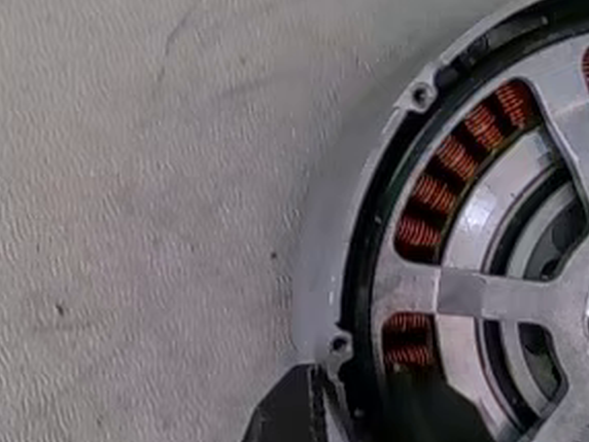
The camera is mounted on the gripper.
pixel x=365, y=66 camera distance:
14.4 centimetres
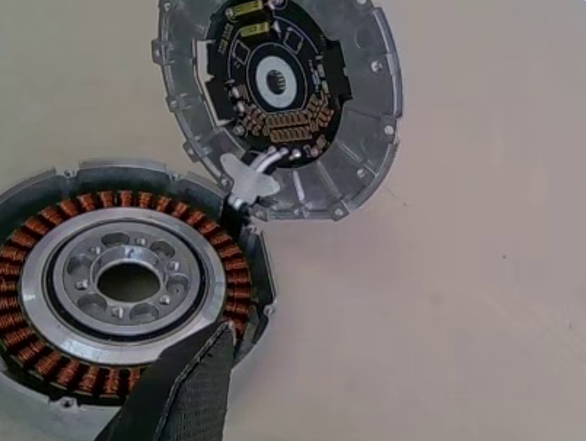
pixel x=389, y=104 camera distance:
17.0 centimetres
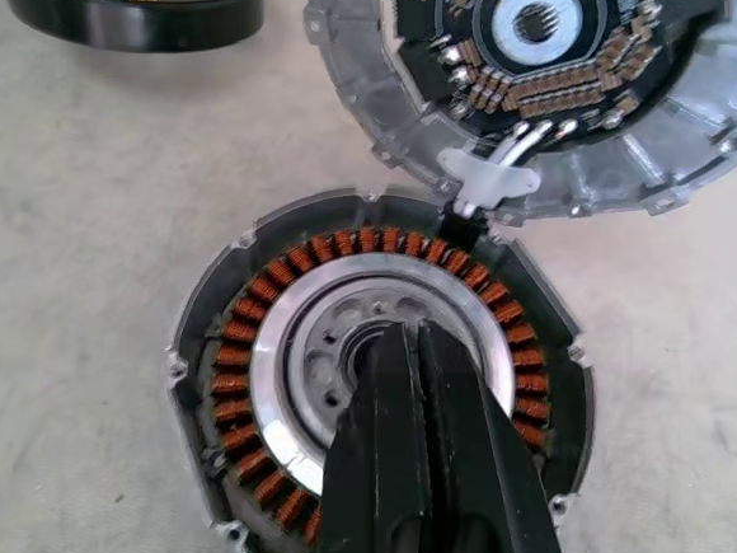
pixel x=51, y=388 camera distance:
10.9 centimetres
